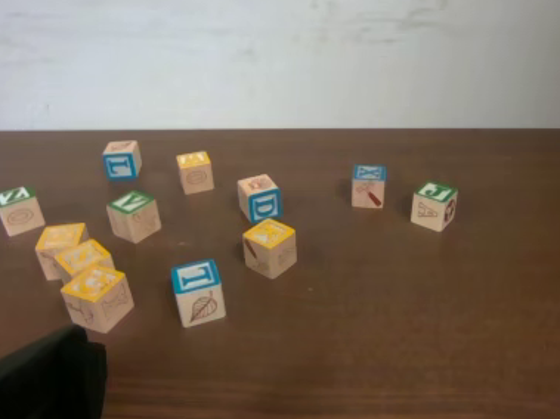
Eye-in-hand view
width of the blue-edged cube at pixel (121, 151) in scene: 4cm
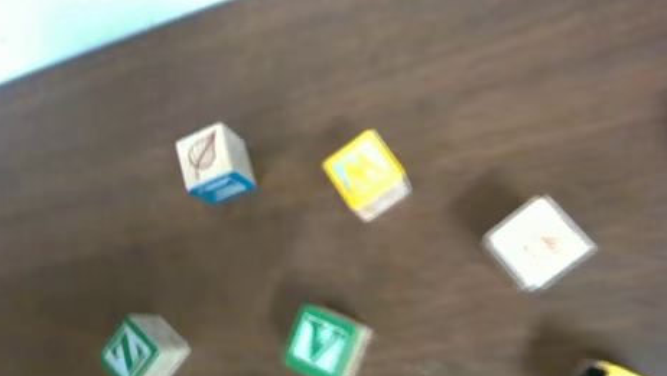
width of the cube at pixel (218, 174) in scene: 4cm
